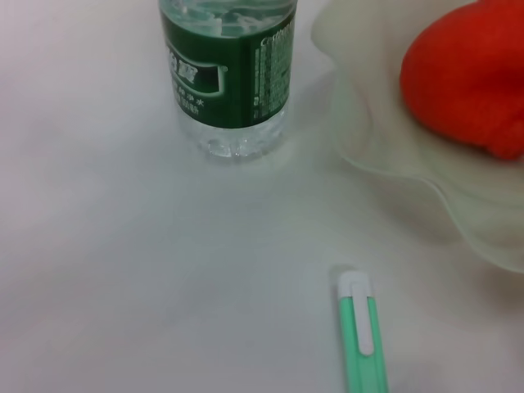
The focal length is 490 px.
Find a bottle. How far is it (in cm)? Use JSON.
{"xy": [230, 74], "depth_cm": 21.2}
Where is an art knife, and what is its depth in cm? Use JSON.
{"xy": [360, 345], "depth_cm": 20.7}
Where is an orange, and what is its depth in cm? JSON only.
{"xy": [471, 78], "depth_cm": 23.9}
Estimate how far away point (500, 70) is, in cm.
23.6
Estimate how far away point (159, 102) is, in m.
0.29
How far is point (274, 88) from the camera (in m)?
0.23
